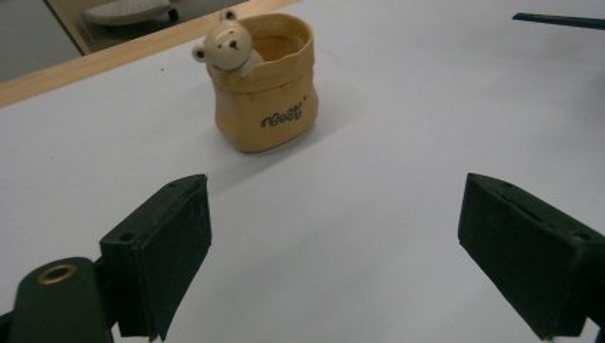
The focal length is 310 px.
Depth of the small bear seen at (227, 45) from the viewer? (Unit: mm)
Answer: Close to 175 mm.
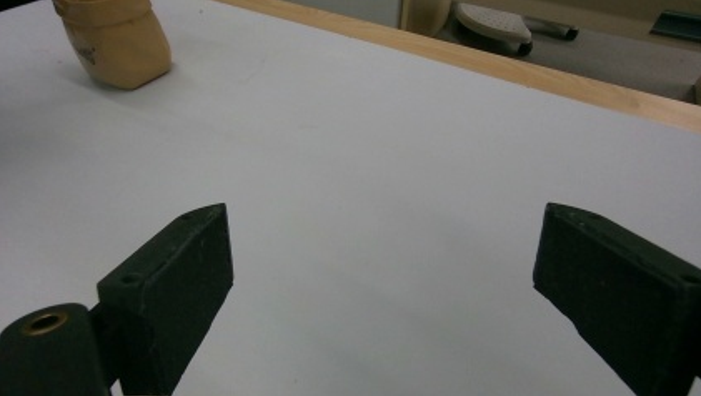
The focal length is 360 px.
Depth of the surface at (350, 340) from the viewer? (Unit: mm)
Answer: Close to 181 mm.
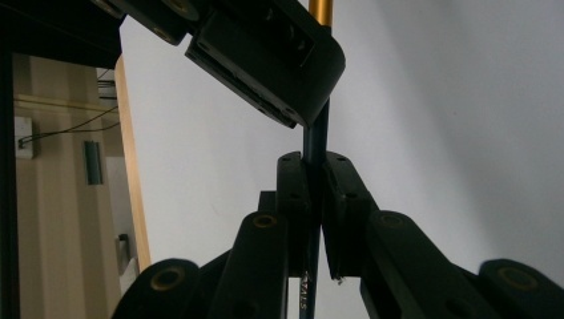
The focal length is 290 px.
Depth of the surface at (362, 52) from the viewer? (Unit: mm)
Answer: Close to 184 mm.
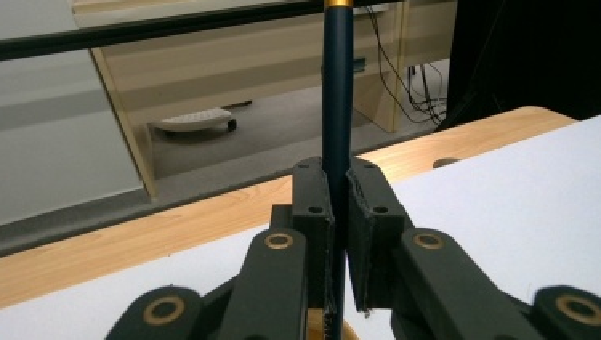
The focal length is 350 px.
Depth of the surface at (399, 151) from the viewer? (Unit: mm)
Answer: Close to 477 mm.
